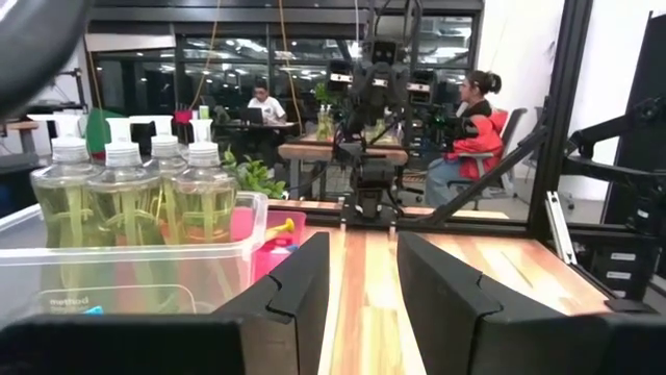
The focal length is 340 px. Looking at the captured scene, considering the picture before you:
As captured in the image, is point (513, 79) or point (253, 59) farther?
point (253, 59)

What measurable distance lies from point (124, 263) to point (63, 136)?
0.474 ft

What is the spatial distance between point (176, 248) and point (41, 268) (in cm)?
10.9

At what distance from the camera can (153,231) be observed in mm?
309

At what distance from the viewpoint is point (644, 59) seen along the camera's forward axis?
7.940 ft

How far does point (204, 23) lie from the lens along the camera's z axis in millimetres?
4015

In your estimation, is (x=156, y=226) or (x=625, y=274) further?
(x=625, y=274)

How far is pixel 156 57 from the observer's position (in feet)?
13.880

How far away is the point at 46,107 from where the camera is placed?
11.475 ft

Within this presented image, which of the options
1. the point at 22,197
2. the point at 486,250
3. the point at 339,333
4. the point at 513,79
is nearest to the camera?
the point at 339,333

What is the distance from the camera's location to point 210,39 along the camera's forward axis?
4033mm

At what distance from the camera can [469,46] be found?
390.6 centimetres

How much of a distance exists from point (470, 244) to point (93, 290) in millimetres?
620

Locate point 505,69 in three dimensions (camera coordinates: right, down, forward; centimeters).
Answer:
(184.6, -131.8, 363.3)

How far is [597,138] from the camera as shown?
67.2cm

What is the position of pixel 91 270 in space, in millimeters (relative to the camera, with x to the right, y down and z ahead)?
(-196, 64, 268)

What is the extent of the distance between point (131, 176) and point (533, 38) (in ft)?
13.411

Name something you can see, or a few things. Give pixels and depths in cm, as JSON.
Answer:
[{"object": "bottles", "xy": [126, 198], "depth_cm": 28.9}]
